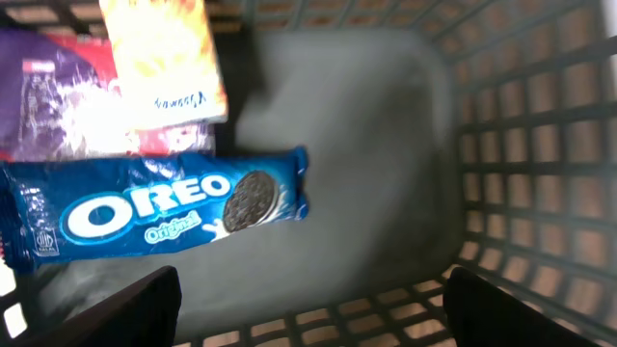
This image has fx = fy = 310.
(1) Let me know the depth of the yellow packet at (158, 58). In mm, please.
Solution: 164
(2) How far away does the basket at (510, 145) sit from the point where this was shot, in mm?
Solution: 244
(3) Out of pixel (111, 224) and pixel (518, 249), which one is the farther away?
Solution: pixel (518, 249)
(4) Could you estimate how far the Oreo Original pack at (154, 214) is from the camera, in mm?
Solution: 181
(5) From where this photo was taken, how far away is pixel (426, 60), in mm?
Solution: 290
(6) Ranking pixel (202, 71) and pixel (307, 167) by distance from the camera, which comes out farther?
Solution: pixel (307, 167)
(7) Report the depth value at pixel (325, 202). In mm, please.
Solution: 272
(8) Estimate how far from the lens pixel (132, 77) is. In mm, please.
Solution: 162
